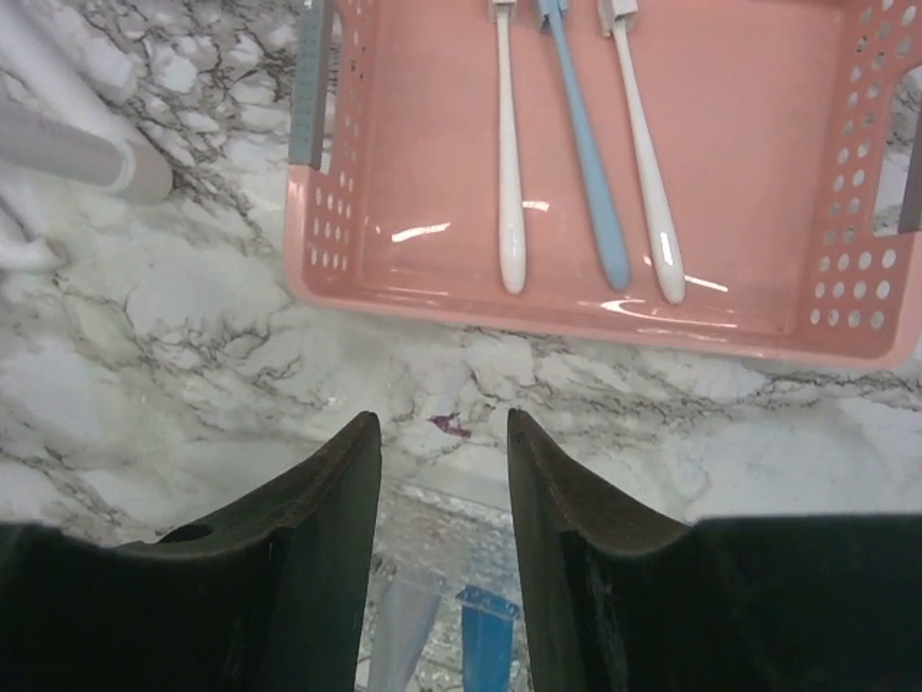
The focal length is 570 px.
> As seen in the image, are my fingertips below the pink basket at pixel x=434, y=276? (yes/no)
Yes
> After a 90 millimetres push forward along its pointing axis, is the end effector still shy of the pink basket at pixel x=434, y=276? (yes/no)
Yes
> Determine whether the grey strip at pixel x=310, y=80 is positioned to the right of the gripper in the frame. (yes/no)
No
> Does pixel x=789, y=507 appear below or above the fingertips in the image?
Below
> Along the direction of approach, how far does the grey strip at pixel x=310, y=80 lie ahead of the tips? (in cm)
Approximately 17.9 centimetres
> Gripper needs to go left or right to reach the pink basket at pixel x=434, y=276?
Left
